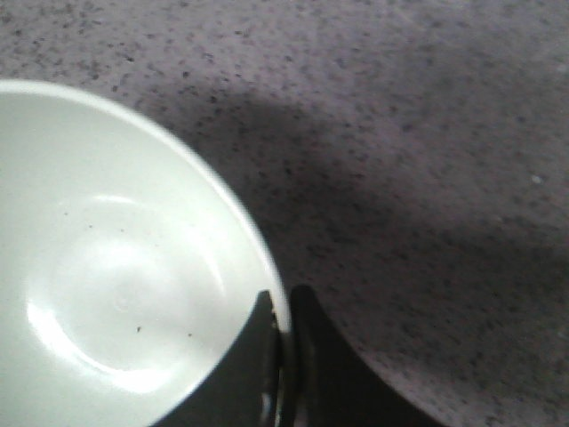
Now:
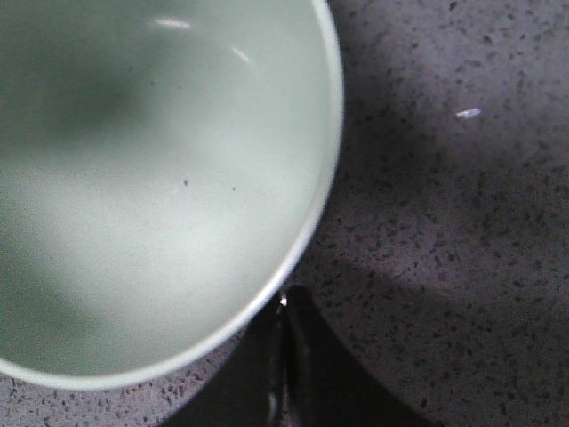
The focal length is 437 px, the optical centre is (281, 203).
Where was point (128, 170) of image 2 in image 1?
out of view
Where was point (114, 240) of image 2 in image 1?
out of view
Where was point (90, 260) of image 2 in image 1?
out of view
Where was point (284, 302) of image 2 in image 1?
on the gripper
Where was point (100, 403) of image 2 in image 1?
out of view
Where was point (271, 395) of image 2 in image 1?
on the gripper
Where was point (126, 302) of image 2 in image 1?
out of view
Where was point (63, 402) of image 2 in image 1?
out of view
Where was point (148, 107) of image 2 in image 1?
out of view
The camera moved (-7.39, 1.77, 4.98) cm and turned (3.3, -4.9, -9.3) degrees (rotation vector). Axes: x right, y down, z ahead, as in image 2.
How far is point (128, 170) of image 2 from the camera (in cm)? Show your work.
In image 1: out of view, so can't triangulate
Depth ≈ 15.9 cm
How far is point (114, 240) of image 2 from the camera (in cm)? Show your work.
In image 1: out of view, so can't triangulate
Depth ≈ 15.1 cm
